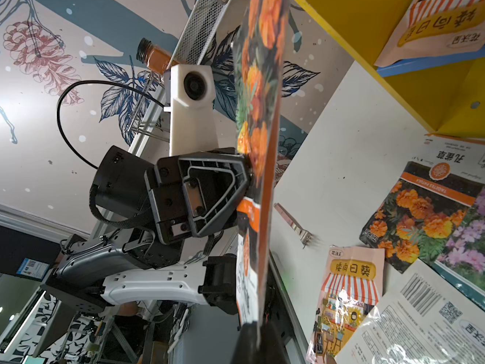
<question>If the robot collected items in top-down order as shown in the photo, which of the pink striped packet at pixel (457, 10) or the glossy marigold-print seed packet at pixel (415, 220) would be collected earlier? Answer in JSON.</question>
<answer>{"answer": "the pink striped packet"}</answer>
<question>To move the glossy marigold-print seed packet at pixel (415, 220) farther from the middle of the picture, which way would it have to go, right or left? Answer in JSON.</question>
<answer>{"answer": "right"}</answer>
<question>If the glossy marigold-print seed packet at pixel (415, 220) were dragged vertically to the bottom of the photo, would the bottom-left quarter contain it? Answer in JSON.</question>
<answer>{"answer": "no"}</answer>
